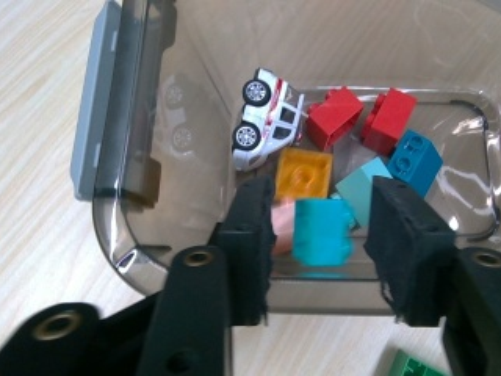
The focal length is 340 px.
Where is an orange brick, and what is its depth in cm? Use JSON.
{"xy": [302, 174], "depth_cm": 21.1}
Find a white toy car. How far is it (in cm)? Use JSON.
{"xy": [265, 118], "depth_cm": 20.7}
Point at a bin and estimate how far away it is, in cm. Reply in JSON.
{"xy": [155, 157], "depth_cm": 13.4}
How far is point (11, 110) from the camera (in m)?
0.262
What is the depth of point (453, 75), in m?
0.260
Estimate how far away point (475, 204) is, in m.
0.235
